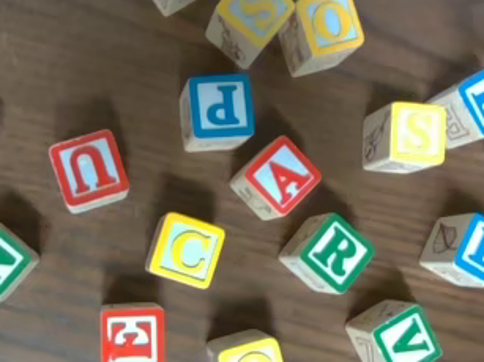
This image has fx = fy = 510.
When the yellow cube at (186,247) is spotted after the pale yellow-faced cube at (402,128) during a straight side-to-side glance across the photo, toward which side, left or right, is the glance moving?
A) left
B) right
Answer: A) left
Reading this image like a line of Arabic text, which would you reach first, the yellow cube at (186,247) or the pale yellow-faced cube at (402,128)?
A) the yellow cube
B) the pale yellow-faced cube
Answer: B) the pale yellow-faced cube
